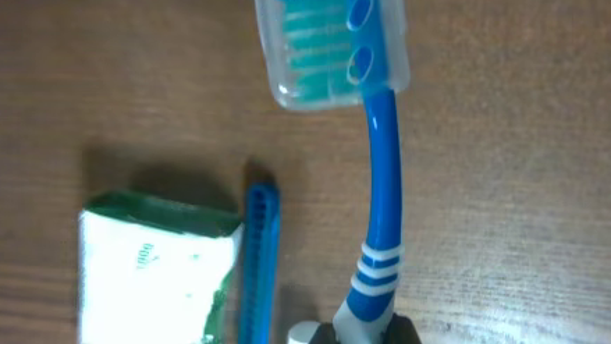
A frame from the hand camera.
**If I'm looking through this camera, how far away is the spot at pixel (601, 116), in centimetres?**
That's 16.3 cm.

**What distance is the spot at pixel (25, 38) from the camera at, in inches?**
It's roughly 7.4 in from the lens.

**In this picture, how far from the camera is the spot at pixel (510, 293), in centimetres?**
Its depth is about 18.5 cm.

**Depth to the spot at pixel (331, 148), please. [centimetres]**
Somewhere near 18.1 cm.

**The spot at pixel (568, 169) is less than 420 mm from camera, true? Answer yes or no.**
yes

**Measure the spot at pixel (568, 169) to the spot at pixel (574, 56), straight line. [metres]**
About 0.043 m apart.

